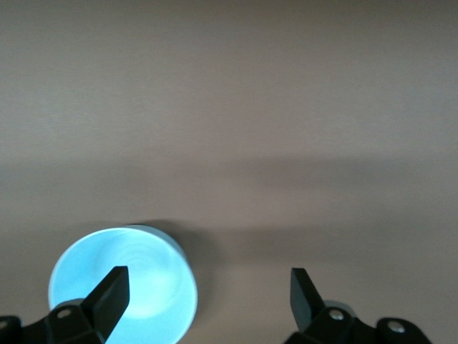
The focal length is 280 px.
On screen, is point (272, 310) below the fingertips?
Yes.
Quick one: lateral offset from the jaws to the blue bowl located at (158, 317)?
Approximately 5.8 centimetres left.
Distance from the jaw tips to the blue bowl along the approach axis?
Looks like 9.3 centimetres.
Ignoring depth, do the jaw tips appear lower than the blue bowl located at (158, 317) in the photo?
No.
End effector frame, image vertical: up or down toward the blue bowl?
Down.
